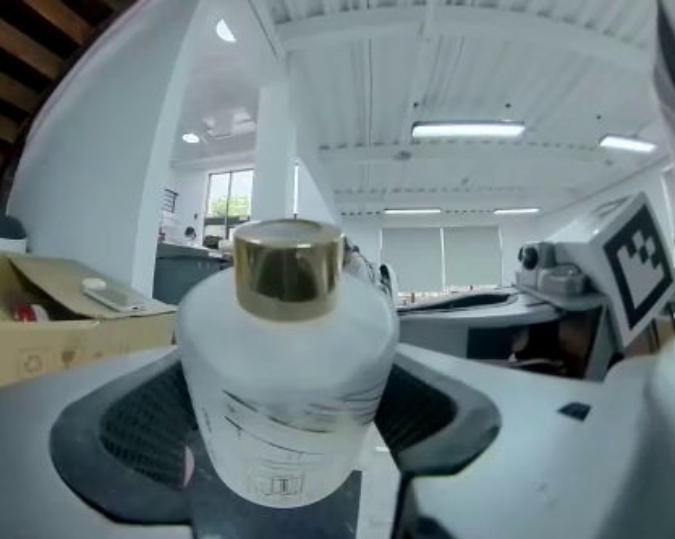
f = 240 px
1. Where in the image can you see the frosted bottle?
<287, 369>
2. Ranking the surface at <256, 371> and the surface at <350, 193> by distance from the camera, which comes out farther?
My answer is the surface at <350, 193>.
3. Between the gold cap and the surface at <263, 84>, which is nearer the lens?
The gold cap is nearer the lens.
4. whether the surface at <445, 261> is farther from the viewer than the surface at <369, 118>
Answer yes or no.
yes
